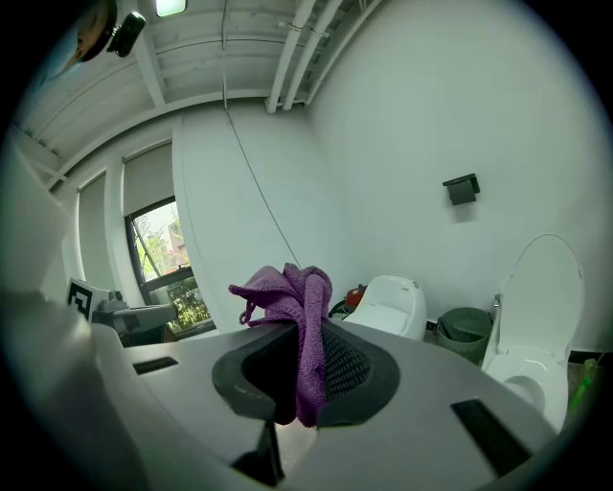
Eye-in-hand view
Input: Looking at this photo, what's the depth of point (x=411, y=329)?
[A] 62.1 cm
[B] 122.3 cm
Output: [A]
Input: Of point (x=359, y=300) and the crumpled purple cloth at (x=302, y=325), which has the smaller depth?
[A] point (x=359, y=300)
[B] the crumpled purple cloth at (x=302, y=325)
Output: [B]
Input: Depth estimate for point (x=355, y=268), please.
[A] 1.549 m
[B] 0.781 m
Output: [A]
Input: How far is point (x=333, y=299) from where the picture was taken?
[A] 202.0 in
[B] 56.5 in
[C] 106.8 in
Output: [B]
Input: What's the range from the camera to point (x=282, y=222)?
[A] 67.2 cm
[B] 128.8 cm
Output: [B]
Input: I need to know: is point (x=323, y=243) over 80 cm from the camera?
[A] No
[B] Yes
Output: [B]
